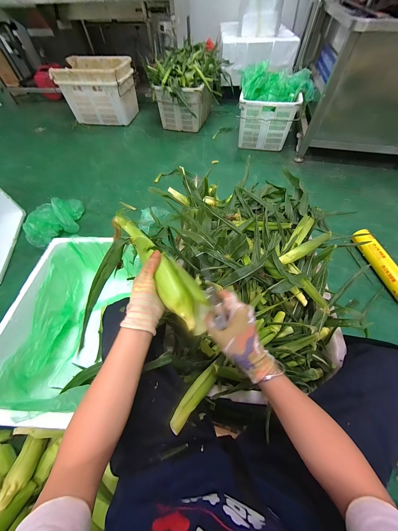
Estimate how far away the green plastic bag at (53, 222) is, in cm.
117.2
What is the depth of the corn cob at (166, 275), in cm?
37.8
